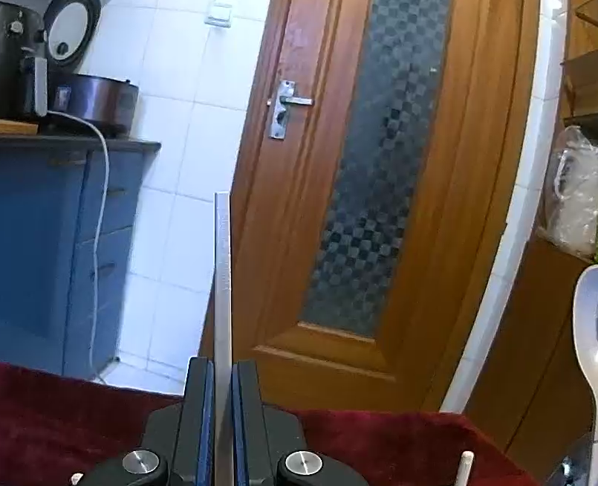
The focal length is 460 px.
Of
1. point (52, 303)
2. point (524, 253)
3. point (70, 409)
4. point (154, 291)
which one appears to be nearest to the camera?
point (70, 409)

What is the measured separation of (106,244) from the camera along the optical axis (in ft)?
4.001

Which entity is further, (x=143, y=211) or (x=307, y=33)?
(x=143, y=211)

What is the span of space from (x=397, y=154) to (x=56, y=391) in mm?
1196

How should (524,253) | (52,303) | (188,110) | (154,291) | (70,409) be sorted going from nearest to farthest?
(70,409) < (52,303) < (524,253) < (188,110) < (154,291)

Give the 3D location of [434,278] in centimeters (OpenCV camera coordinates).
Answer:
(43.5, 10.9, 141.5)

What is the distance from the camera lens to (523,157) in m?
1.337

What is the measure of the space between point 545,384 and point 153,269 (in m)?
1.215

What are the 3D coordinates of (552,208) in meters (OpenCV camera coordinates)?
(0.718, -0.098, 1.149)

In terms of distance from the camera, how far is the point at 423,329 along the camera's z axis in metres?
1.442

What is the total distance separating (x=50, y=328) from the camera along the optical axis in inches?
38.93

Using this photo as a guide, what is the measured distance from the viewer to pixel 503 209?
136.8 centimetres

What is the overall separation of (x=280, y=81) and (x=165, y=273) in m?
0.714

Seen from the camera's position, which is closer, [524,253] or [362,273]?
[524,253]

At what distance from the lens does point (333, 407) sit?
4.894ft

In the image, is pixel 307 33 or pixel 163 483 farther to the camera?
pixel 307 33

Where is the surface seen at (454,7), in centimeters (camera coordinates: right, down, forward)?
(51.5, -73.5, 125.9)

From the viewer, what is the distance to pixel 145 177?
140.3 cm

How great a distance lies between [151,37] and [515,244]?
1335 mm

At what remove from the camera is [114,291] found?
1.375m

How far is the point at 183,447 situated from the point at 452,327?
4.850ft

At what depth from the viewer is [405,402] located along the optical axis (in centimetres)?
148.2

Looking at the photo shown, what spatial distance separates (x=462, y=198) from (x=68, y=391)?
4.164ft
